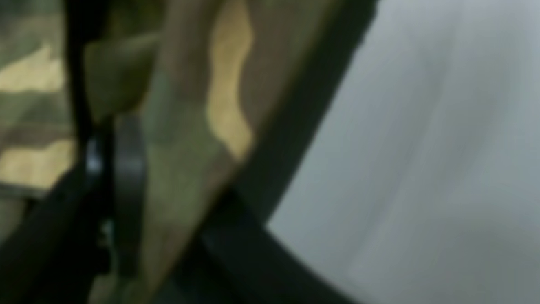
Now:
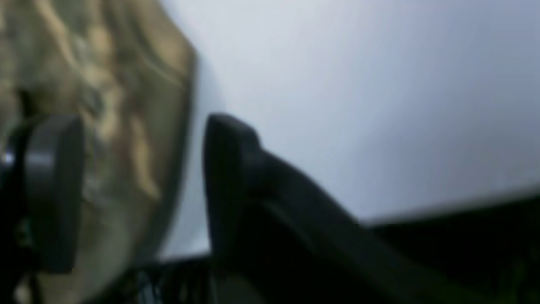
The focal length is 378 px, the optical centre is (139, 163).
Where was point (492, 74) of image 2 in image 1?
out of view
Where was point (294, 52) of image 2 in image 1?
out of view
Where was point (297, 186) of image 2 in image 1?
on the gripper
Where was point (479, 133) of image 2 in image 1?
out of view
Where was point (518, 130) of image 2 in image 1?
out of view
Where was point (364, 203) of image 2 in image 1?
out of view
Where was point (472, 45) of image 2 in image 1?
out of view
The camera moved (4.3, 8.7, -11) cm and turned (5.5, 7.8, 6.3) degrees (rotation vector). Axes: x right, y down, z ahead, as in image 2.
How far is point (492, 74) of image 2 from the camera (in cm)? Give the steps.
Same point in image 1: out of view, so can't triangulate
Depth by eye ≈ 14.8 cm
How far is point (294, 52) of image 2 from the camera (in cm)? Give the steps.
Same point in image 1: out of view, so can't triangulate
Depth by eye ≈ 17.5 cm
